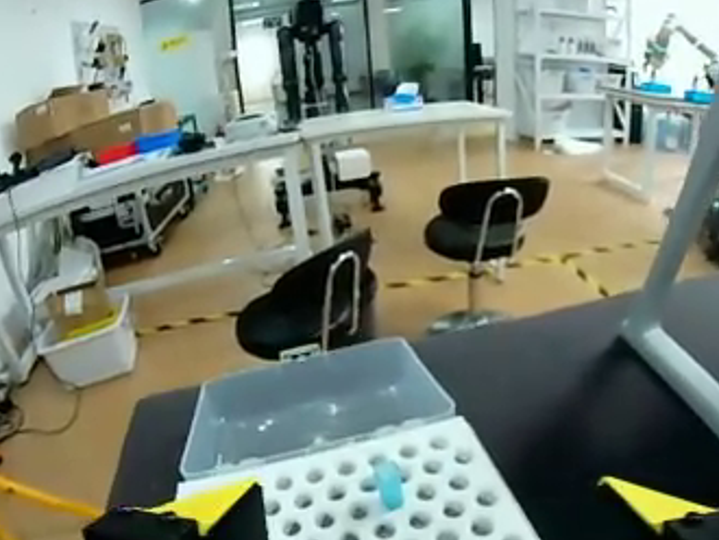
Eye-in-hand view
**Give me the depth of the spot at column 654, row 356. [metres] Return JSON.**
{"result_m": 0.28}

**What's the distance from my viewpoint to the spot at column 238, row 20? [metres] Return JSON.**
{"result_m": 4.92}

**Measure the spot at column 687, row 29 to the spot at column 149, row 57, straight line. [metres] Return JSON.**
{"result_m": 5.49}

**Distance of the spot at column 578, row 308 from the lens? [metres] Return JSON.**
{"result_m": 0.37}

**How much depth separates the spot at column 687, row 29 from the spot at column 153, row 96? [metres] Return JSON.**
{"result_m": 3.12}

